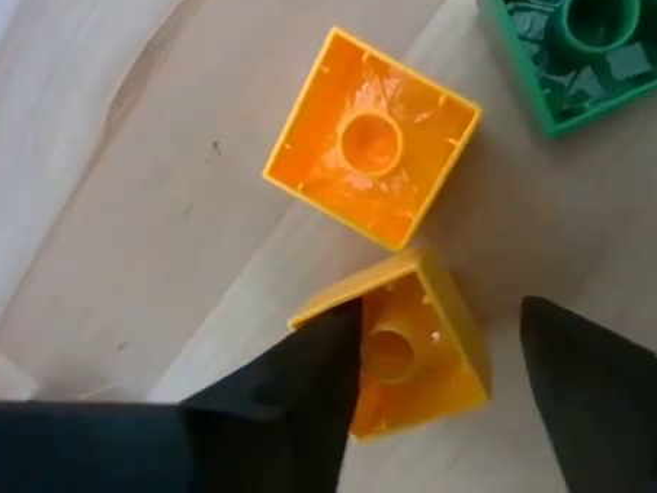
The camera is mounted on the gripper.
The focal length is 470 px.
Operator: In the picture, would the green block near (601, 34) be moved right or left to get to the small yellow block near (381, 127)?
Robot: left
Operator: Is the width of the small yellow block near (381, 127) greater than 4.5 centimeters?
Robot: no
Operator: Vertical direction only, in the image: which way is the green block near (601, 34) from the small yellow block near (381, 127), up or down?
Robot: up
